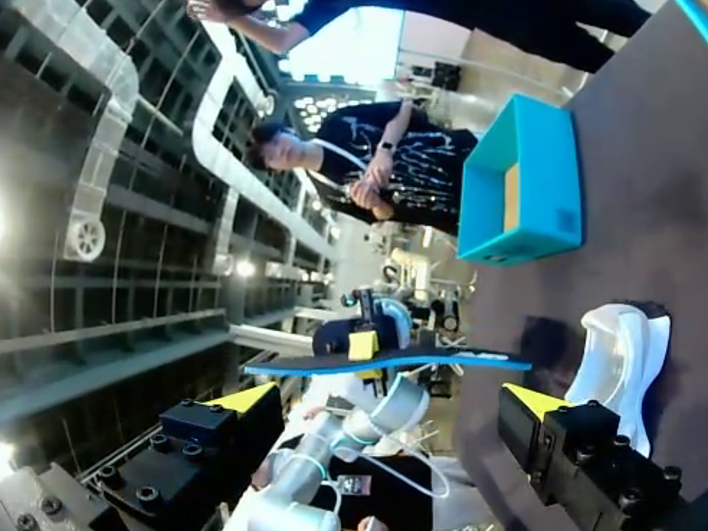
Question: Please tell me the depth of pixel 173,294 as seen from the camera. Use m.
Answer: 5.022 m

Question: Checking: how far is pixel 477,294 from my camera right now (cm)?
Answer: 98.3 cm

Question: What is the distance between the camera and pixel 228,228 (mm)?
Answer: 5633 mm

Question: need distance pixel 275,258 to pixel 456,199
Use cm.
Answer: 660.1 cm

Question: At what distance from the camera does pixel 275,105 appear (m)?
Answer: 6.268 m

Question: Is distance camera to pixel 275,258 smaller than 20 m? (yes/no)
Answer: Yes

